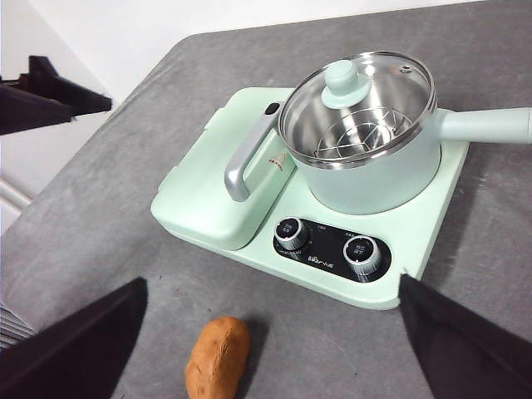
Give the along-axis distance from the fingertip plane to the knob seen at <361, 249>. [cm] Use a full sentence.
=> Projected onto the approach axis, the distance from the fingertips to the knob seen at <361, 249> comes to 21.5cm.
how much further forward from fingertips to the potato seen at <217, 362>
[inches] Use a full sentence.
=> The remaining forward travel before the fingers are even with the potato seen at <217, 362> is 7.4in.
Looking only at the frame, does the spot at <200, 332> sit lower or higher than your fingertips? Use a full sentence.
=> The spot at <200, 332> is lower in the frame.
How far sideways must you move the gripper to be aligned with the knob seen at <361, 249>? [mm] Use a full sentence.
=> To line the gripper up with the knob seen at <361, 249>, it needs to move 85mm to the right.
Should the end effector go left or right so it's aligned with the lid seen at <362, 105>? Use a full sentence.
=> The lid seen at <362, 105> is positioned to the gripper's right.
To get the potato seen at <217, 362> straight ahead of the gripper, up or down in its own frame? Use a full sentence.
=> To aim directly at the potato seen at <217, 362>, the end effector must shift, in its own frame, down.
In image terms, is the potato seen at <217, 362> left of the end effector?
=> yes
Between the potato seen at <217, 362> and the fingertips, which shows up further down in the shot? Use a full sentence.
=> The potato seen at <217, 362> is further down in the shot.
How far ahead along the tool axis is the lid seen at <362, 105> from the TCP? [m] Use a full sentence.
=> To be level with the lid seen at <362, 105>, the gripper must still advance 0.282m.
